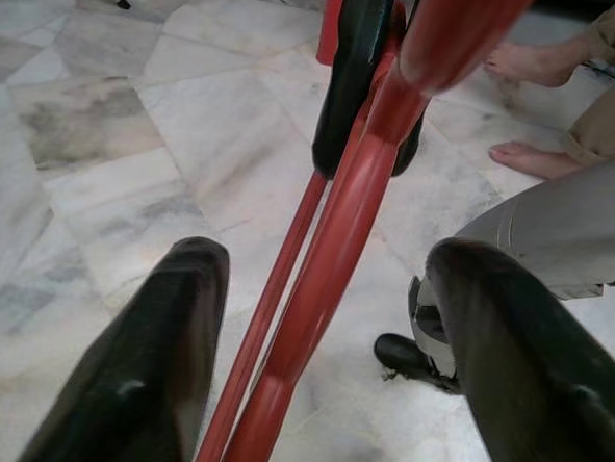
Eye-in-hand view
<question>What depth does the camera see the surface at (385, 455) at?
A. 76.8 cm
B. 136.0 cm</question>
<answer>A</answer>
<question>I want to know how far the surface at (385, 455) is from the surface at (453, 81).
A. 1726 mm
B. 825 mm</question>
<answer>B</answer>
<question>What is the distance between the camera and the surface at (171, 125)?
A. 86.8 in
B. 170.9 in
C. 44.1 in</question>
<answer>C</answer>
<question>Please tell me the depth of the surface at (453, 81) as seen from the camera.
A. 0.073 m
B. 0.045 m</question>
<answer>A</answer>
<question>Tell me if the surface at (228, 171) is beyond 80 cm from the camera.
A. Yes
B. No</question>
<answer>A</answer>
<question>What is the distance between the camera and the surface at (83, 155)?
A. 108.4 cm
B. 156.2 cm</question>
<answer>A</answer>
